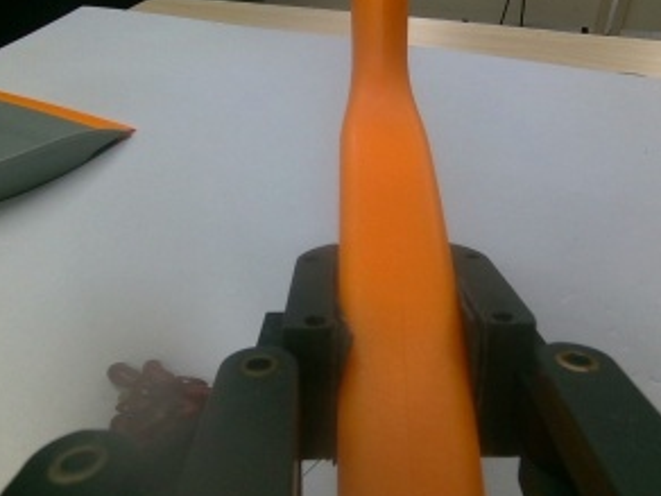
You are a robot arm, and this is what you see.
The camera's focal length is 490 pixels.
Q1. Quick one: depth of the surface at column 490, row 311? Use a full sentence.
A1. The surface at column 490, row 311 lies at roughly 7.8 cm from the camera.

Q2. How long would a straight line from the surface at column 490, row 311 to the surface at column 37, row 329 be? Use a full sentence.
A2. A straight line from the surface at column 490, row 311 to the surface at column 37, row 329 would be 21.5 cm long.

Q3. Find the depth of the surface at column 66, row 352. Use a full sentence.
A3. In this image, the depth of the surface at column 66, row 352 is roughly 21.1 cm.

